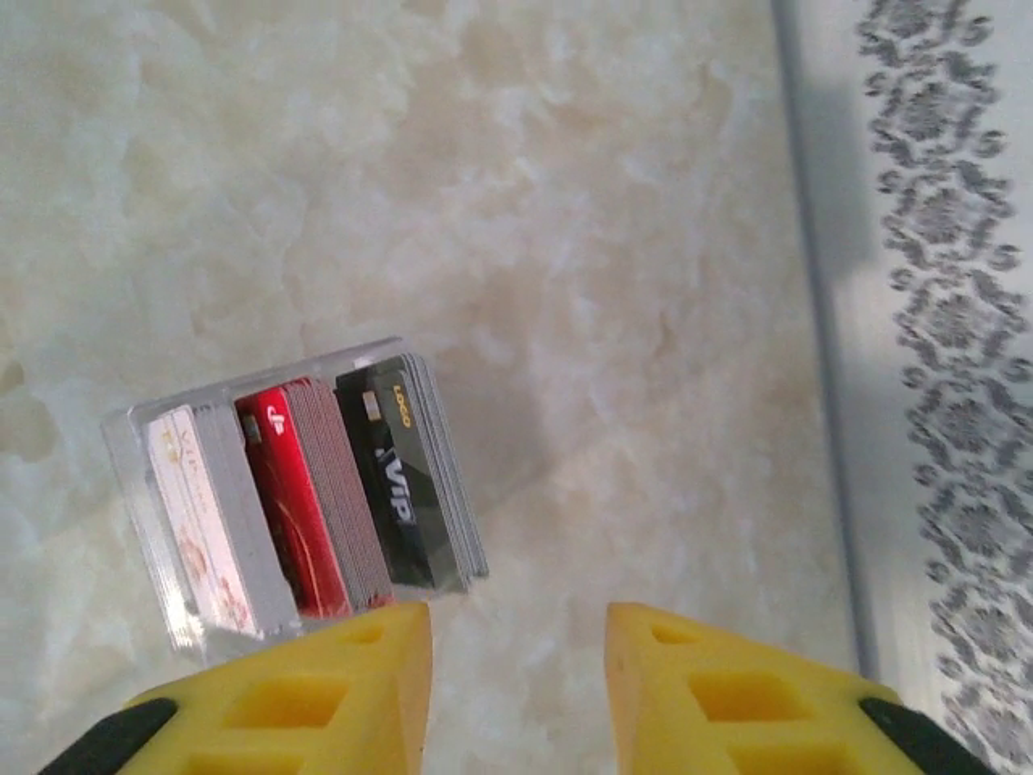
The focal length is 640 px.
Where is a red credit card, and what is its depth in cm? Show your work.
Location: (278, 464)
Edges: (257, 394), (325, 616)
Span in the image = √((325 − 257)² + (616 − 394)²) = 232 px
Real span ≈ 8.6 cm
Depth = focal length × real span ÷ span in the image = 640 × 8.6 ÷ 232 = 23.7 cm
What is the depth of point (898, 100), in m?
0.368
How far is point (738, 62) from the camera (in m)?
0.394
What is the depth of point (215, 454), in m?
0.223
